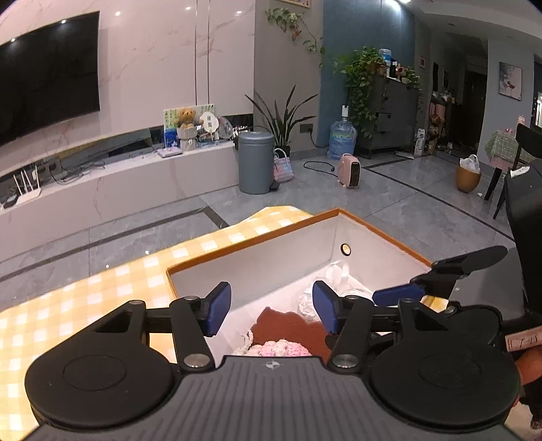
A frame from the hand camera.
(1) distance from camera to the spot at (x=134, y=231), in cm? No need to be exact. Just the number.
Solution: 126
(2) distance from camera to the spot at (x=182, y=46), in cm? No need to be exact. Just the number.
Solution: 131
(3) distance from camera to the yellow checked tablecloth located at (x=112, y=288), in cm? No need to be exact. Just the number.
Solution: 37
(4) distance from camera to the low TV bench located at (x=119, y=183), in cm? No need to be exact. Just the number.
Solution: 128
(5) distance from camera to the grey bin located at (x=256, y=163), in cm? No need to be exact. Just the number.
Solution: 156
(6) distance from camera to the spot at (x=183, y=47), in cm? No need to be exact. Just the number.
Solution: 131
